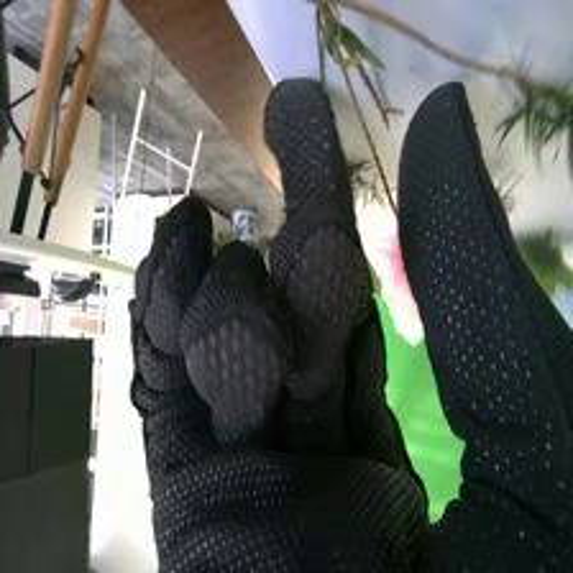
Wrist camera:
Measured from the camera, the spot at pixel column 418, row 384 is 123.4 centimeters away.
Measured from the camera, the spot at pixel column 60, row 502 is 57.7 centimeters away.
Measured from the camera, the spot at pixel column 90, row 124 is 194.7 centimeters away.
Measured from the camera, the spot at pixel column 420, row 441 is 121.8 centimeters away.
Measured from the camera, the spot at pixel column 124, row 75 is 178.8 centimeters away.
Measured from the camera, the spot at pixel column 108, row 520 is 296.1 centimeters away.
